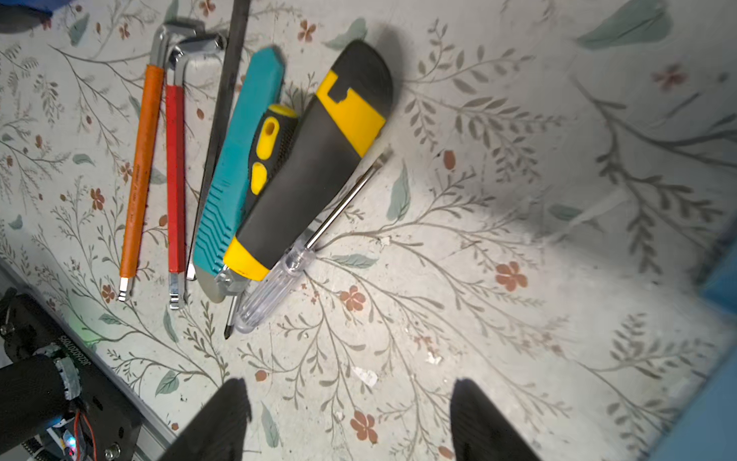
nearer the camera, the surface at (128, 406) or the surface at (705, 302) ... surface at (705, 302)
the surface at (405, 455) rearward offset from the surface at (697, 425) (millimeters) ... 52
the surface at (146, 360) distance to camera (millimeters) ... 282
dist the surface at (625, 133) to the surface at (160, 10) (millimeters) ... 301
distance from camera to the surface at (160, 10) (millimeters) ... 234
